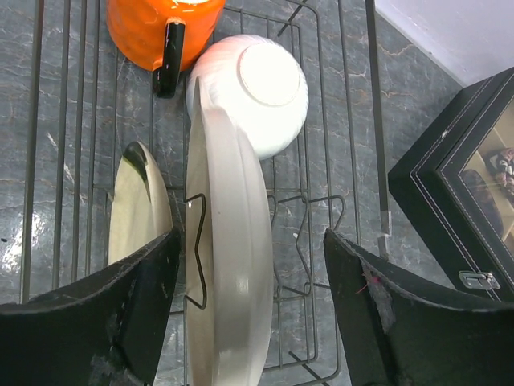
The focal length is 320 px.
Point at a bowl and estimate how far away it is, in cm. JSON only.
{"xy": [252, 78], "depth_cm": 24.7}
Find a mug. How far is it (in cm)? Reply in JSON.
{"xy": [161, 35], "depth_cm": 22.7}
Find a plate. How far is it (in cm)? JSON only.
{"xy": [229, 333], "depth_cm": 11.9}
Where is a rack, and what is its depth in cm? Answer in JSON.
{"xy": [116, 110], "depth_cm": 28.9}
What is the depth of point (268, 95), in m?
0.252
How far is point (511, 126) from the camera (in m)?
0.417
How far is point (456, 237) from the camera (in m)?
0.379
